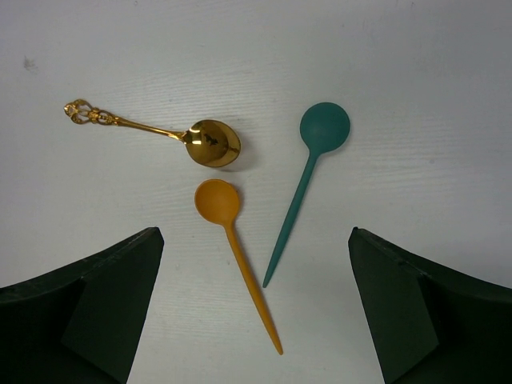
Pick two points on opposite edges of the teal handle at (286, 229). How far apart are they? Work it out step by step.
Physical size ≈ 13.0 cm
Edges: (264, 287), (315, 153)
Size in the image = sqrt((315 - 264)^2 + (287 - 153)^2) = 143 px
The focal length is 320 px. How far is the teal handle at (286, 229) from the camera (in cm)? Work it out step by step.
Depth = focal length * physical size / size in the image = 320 * 13.0 / 143 = 29.1 cm
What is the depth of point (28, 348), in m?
0.064
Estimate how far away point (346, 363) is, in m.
0.280
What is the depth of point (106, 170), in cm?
32.3
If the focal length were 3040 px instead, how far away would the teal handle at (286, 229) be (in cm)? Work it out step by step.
Depth = focal length * physical size / size in the image = 3040 * 13.0 / 143 = 276.4 cm
